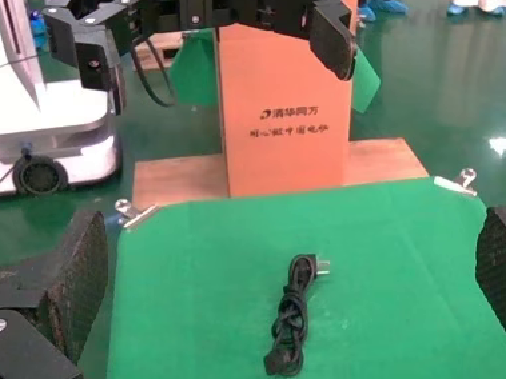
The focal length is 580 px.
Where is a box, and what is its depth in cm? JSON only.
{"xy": [285, 98], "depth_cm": 185.5}
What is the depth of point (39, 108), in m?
2.26
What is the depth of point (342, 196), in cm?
99.3
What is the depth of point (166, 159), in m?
2.46
